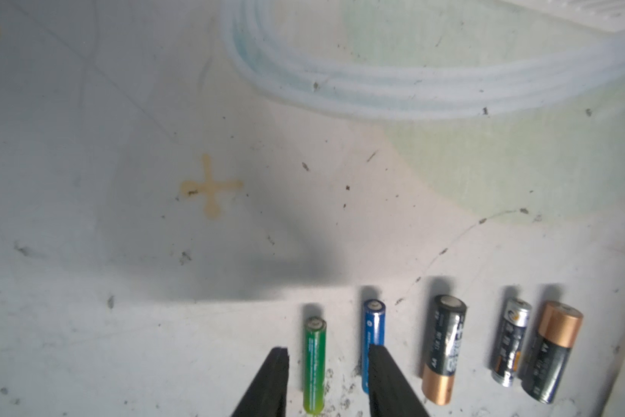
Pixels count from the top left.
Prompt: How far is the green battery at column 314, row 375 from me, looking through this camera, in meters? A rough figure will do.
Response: Approximately 0.12 meters.

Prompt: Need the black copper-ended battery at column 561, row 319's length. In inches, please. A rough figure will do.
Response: around 2 inches

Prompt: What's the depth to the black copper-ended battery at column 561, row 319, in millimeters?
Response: The depth is 125 millimeters.

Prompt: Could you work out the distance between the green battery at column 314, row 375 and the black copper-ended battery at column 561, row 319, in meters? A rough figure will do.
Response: Straight line: 0.12 meters.

